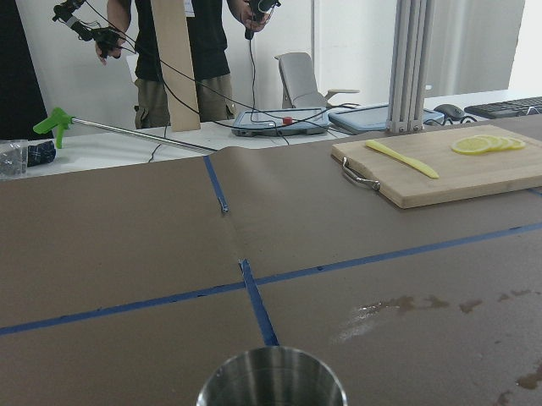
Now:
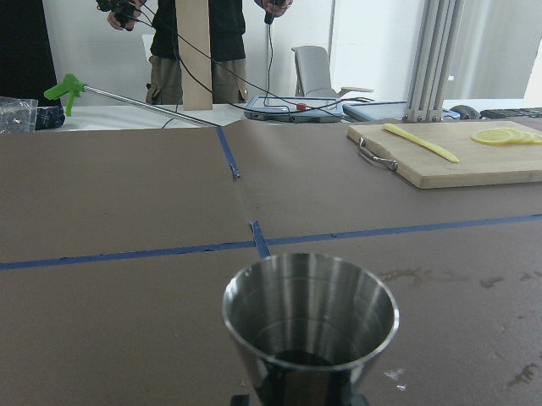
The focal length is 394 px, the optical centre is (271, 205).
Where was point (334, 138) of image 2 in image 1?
[319, 158]
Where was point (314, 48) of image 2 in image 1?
[297, 55]
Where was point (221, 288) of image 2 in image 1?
[214, 335]
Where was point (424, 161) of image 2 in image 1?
[405, 180]
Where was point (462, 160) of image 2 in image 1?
[442, 175]
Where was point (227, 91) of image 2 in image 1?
[215, 107]
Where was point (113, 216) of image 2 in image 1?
[108, 265]
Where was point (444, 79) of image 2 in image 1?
[421, 86]
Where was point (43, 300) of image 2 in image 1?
[47, 364]
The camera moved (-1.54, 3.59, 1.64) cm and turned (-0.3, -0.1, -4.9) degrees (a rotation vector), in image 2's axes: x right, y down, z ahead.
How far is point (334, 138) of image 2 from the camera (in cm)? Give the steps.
Same point in image 1: (319, 158)
Lens distortion: small
With the camera's turn undone = (319, 158) rotated by (0.3, 0.1, 4.9) degrees = (324, 160)
Parallax in y = 160 - 138 = 22 px
Pixels from centre = 160 - 205 = -45 px
Depth = (focal length * move down - pixels from centre * move ahead) / parallax = (394 * 3.59 - (-45) * 1.64) / 22 = (1414.46 - (-73.8)) / 22 = 1488.26 / 22 = 67.6 cm
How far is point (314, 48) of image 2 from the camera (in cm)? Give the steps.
Same point in image 1: (297, 55)
Lens distortion: small
With the camera's turn undone = (297, 55) rotated by (0.3, 0.1, 4.9) degrees = (311, 55)
Parallax in y = 55 - 48 = 7 px, too small to triangulate
Depth by eye ≈ 222.0 cm
